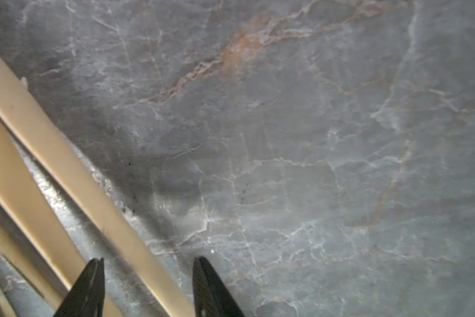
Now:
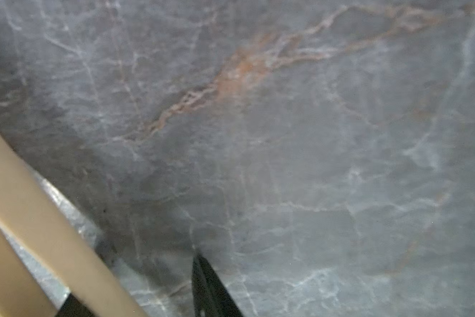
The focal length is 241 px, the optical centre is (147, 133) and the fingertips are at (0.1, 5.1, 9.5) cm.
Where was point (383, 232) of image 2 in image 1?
[359, 186]
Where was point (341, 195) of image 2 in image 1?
[322, 152]
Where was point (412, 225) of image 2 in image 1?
[382, 180]
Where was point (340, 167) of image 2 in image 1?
[320, 127]
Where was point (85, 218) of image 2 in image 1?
[113, 170]
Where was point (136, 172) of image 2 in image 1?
[157, 130]
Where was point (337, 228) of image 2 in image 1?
[321, 182]
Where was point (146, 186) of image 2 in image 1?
[164, 142]
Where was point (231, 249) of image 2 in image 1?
[233, 200]
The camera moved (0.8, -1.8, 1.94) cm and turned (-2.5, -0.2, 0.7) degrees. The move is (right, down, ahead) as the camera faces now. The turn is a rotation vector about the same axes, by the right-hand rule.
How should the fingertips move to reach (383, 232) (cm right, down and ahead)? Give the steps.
In image 1: (359, 186)
Lens distortion: small
Without the rotation = (359, 186) rotated by (2.5, 0.2, -0.7) degrees = (359, 173)
Shift in y = 173 - 232 = -59 px
Pixels from centre = 173 - 133 = 40 px
Depth = (focal length * move down - pixels from centre * move ahead) / shift = (241 * (-1.8) - 40 * 1.94) / (-59) = (-433.8 - 77.6) / (-59) = -511.4 / (-59) = 8.7 cm
Right of the camera ≈ 8.5 cm
Down from the camera ≈ 3.3 cm
From the fingertips = (right, down, depth) - fingertips = (8.5, 3.3, 8.7) - (0.1, 5.1, 9.5) = (8.4, -1.8, -0.8) cm
Between the fingers? no
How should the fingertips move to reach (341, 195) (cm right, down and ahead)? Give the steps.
In image 1: (322, 152)
Lens distortion: small
Without the rotation = (322, 152) rotated by (2.5, 0.2, -0.7) degrees = (323, 139)
Shift in y = 139 - 195 = -56 px
Pixels from centre = 139 - 133 = 6 px
Depth = (focal length * move down - pixels from centre * move ahead) / shift = (241 * (-1.8) - 6 * 1.94) / (-56) = (-433.8 - 11.64) / (-56) = -445.44 / (-56) = 8.0 cm
Right of the camera = (x - centre x) * depth / focal length = (341 - 147) * 8.0 / 241 = 6.4 cm
Down from the camera = (y - centre y) * depth / focal length = (195 - 133) * 8.0 / 241 = 2.1 cm
From the fingertips = (right, down, depth) - fingertips = (6.4, 2.1, 8.0) - (0.1, 5.1, 9.5) = (6.3, -3.0, -1.5) cm
Between the fingers? no
